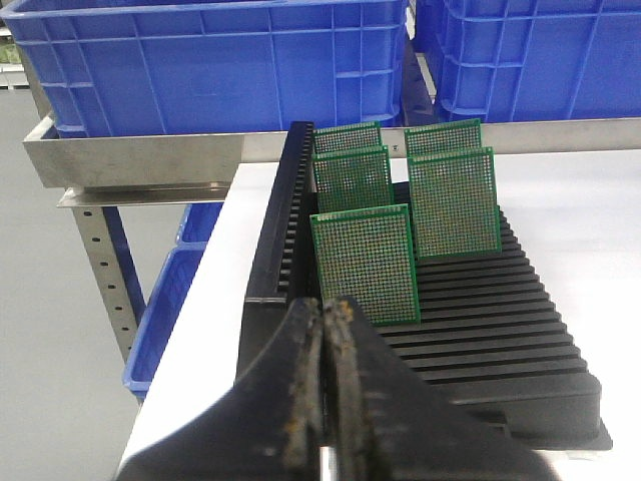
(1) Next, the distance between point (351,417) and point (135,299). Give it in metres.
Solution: 0.889 m.
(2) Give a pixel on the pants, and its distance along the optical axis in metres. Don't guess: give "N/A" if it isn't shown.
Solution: N/A
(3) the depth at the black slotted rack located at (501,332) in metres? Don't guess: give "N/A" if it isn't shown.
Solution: 0.290 m.
